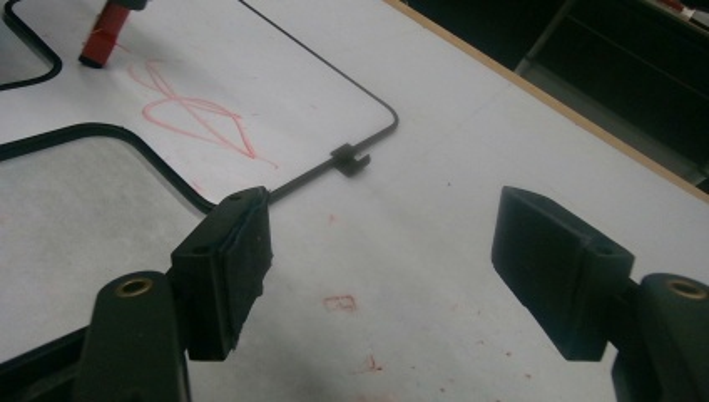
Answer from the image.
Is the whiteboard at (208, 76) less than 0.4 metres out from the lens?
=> yes
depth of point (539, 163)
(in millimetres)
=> Its depth is about 297 millimetres.
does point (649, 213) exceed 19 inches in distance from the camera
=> no
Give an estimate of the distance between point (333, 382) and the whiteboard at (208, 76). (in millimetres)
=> approx 191 millimetres
